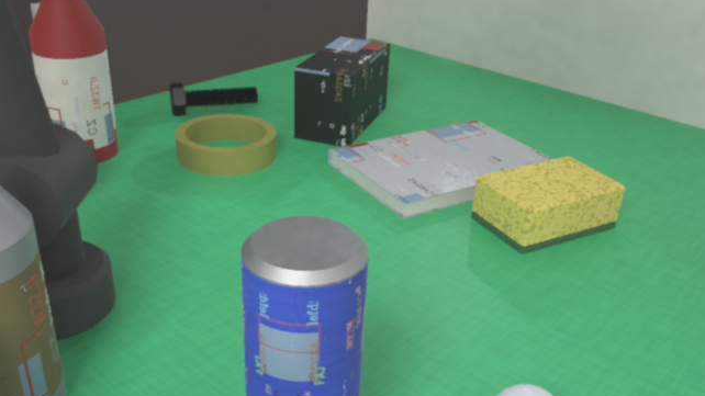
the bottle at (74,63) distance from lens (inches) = 24
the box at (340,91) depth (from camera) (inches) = 28
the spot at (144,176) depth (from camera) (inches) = 26
